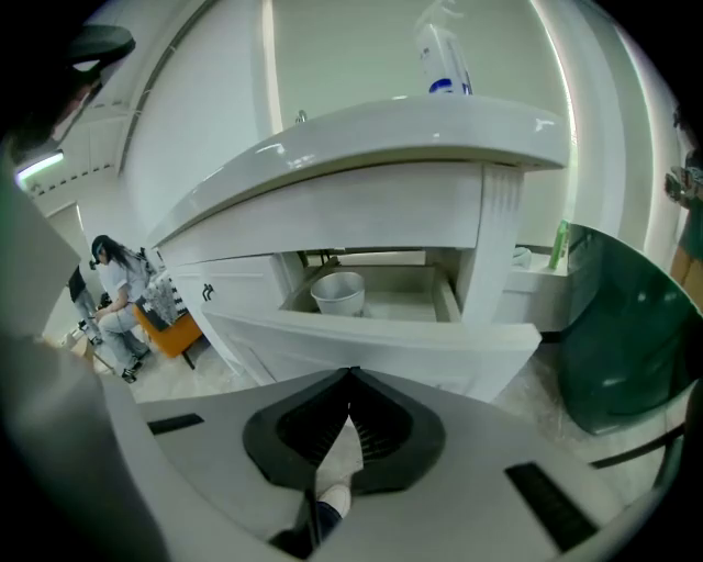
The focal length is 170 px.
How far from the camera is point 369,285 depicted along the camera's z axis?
352 millimetres

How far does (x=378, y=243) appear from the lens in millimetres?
196

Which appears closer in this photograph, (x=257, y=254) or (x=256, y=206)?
(x=256, y=206)

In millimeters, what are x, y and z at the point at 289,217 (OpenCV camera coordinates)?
(-85, -95, 211)

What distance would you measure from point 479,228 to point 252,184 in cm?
26.7

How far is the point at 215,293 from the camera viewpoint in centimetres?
38.7

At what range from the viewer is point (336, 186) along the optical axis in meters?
0.172

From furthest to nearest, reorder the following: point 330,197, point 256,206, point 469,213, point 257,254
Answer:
point 257,254, point 256,206, point 330,197, point 469,213

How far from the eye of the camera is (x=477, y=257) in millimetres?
164

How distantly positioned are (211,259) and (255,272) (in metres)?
0.153

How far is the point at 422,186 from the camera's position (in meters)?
0.146

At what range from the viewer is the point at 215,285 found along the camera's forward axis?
368 mm

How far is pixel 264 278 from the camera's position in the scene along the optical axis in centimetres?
29.0

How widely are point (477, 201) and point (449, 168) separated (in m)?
0.044

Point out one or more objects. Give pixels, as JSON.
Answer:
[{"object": "open drawer", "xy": [374, 336]}]

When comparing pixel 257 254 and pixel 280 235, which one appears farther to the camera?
pixel 257 254

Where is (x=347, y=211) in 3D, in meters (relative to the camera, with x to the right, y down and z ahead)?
(-0.003, -0.089, 0.185)

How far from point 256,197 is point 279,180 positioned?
72 millimetres
